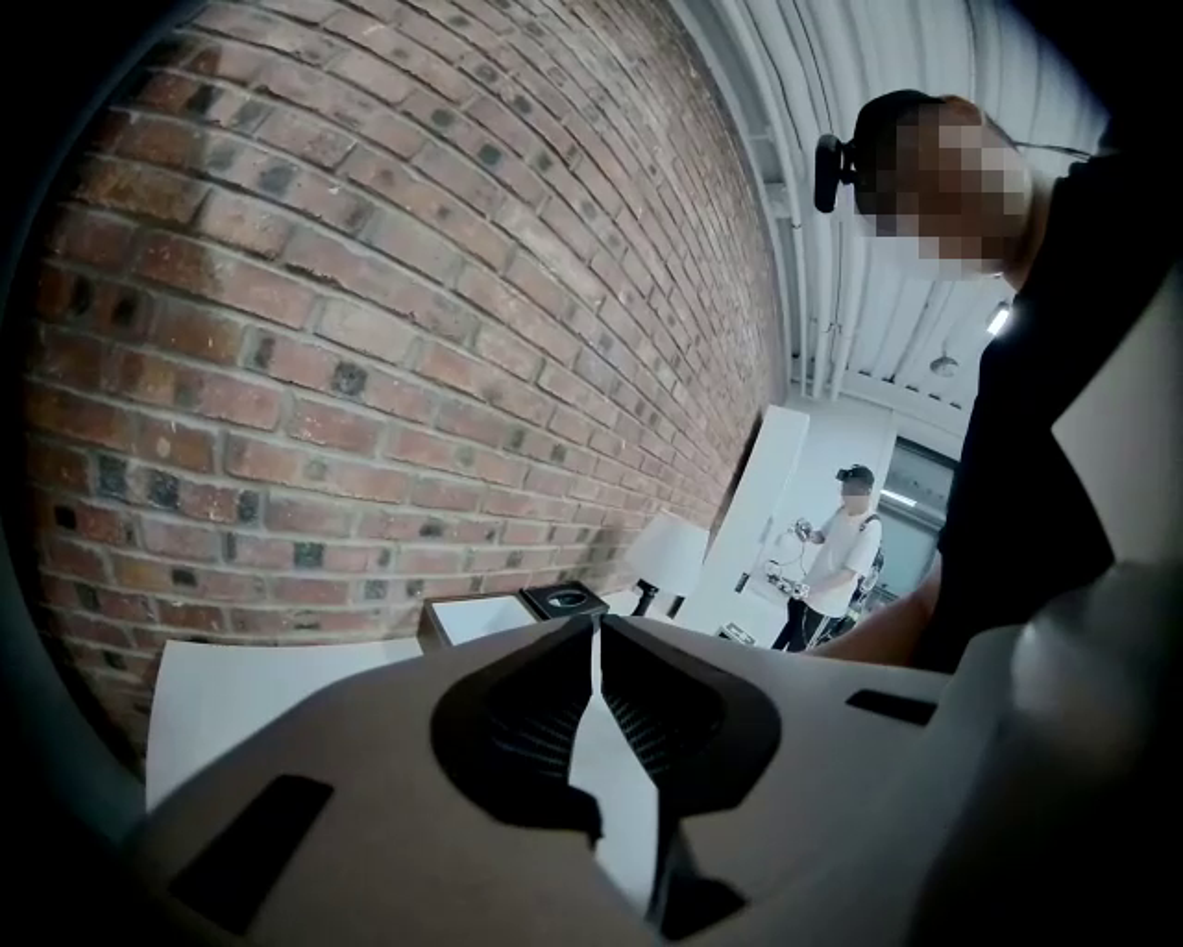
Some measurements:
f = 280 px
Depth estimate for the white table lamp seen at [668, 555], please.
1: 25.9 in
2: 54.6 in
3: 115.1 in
1
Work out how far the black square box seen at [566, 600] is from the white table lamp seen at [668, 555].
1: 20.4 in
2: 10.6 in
2
